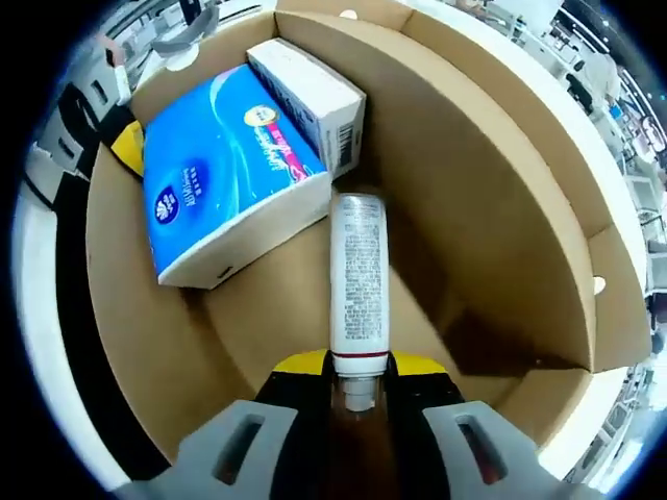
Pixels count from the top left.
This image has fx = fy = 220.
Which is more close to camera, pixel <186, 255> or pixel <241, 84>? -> pixel <186, 255>
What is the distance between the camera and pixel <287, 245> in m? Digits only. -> 0.143
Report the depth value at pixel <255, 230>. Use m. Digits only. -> 0.109
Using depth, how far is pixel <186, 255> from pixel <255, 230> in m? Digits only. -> 0.040
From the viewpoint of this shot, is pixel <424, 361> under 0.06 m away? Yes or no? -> No.
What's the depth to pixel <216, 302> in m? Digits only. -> 0.131
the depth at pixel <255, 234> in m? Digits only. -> 0.113
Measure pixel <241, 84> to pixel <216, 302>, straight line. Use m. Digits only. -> 0.160
